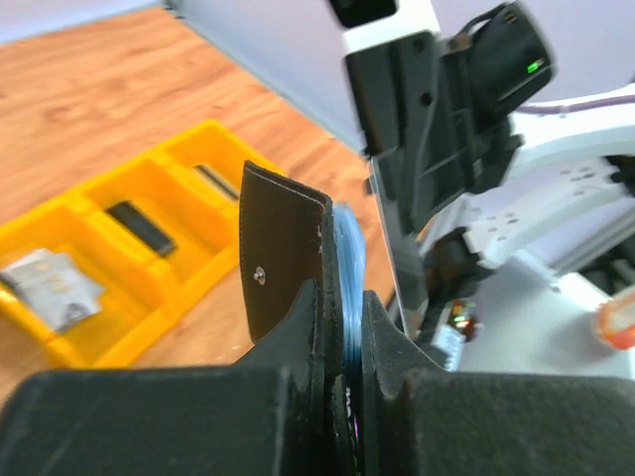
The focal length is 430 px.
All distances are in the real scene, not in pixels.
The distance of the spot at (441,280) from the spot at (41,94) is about 65 cm.
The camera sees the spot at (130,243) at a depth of 48 cm.
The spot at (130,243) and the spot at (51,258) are 10 cm apart.
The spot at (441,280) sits 62 cm from the camera.
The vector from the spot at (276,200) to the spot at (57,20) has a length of 78 cm.
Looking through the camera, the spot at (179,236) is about 60 cm away.
